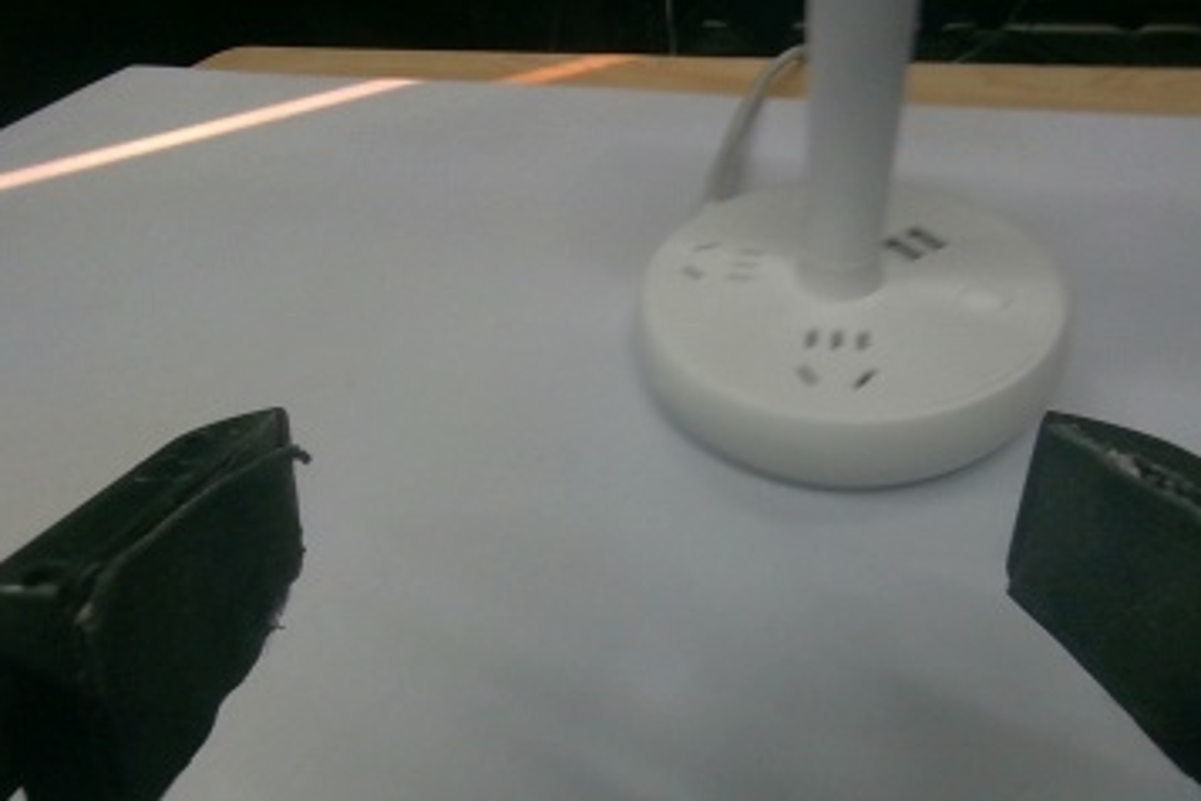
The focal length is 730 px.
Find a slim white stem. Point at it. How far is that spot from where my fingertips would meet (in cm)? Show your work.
Where the fingertips would meet: pixel (634, 453), depth ≈ 11.2 cm
Slim white stem: pixel (879, 58), depth ≈ 15.8 cm
Ahead = object depth − fingertip depth = 15.8 − 11.2 = 4.6 cm
Right of the fingertips ≈ 5.7 cm
Down from the fingertips ≈ -8.2 cm
Total distance = √(ahead² + right² + down²) = √(4.6² + 5.7² + (-8.2)²) = 11.0 cm
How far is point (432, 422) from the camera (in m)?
0.240
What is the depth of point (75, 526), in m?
0.062
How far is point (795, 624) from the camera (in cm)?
17.3
